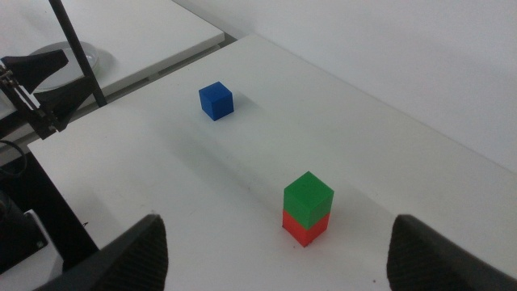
Give me the fingertip distance to the green cube near <308, 194>. Answer in m. Number only.
Answer: 0.384
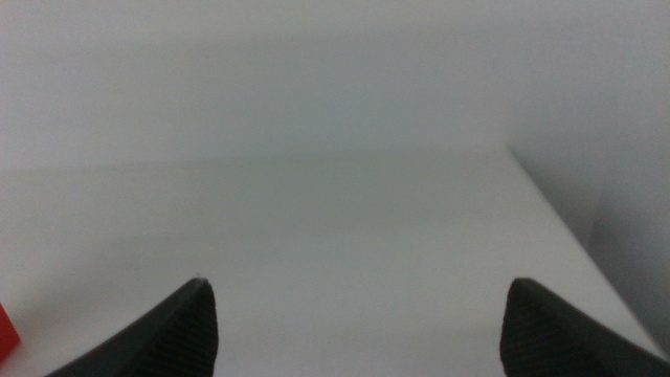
Give me the fingertip distance to the red cube near <10, 339>. Answer in m. Number only.
Answer: 0.357
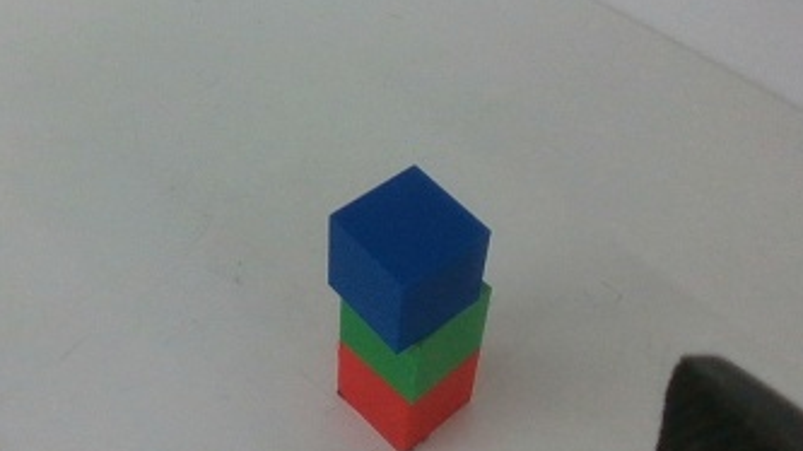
Give me the fingertip distance to the blue cube near <406, 237>. Answer in m. Number only.
Answer: 0.345
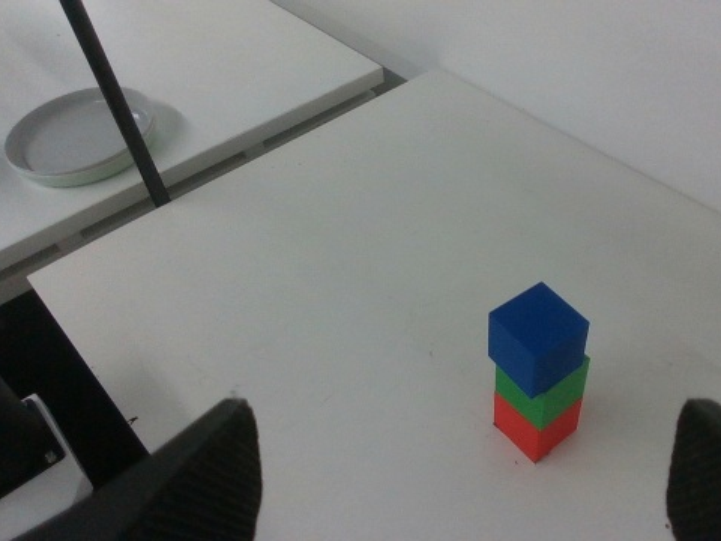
Give me the fingertip distance to the blue cube near <536, 325>. Answer in m. Number only.
Answer: 0.350
